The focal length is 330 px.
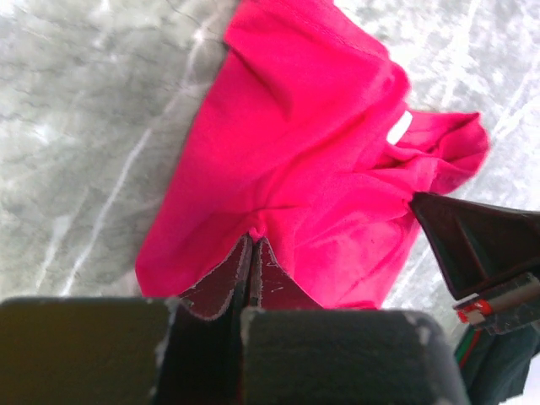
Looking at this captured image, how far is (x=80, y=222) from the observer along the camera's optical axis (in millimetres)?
139

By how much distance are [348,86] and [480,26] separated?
0.584ft

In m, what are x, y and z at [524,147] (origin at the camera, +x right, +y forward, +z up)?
(0.292, 0.372, 0.066)

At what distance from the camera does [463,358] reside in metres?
0.514

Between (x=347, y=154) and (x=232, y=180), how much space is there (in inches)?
2.19

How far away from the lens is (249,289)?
0.090m

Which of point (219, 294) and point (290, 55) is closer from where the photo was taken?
point (219, 294)

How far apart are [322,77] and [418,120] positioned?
0.123m

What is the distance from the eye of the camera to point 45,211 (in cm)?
13.0

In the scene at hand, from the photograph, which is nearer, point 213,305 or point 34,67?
point 213,305

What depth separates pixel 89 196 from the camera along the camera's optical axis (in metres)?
0.137

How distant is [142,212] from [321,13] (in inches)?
4.56

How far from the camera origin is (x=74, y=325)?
0.105 ft

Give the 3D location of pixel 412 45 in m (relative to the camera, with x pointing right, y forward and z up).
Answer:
(0.091, 0.208, 0.101)

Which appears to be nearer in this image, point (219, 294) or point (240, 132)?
point (219, 294)

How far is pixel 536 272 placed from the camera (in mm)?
174

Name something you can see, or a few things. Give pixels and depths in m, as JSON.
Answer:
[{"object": "cloth", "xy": [304, 143], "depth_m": 0.146}]

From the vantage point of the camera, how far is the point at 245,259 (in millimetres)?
112
